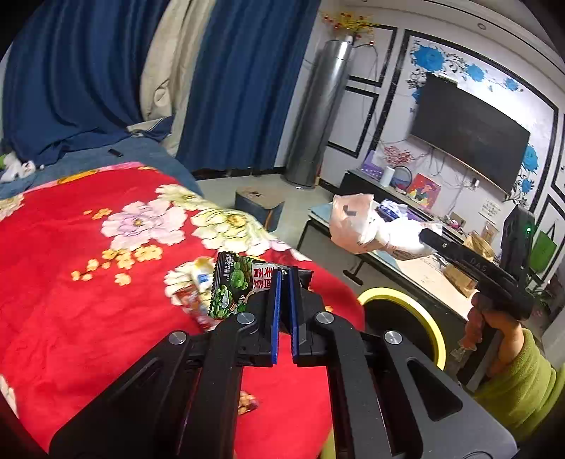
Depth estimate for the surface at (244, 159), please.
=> 2.13 metres.
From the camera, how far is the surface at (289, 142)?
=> 2.44 metres.
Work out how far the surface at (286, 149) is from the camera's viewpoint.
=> 2.47 metres.
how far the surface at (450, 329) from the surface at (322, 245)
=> 0.69 metres.
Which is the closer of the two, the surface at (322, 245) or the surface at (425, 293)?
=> The surface at (425, 293).
